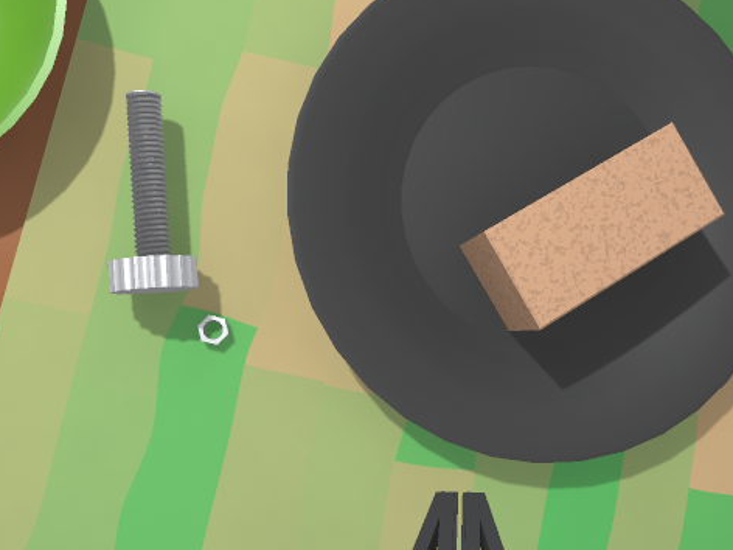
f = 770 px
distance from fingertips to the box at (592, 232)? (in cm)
~15.6 centimeters
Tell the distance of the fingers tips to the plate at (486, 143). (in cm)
~20.1 centimeters
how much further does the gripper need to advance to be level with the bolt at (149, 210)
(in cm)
~14.7 centimeters
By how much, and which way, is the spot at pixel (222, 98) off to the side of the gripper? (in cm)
left by 9.3 centimeters
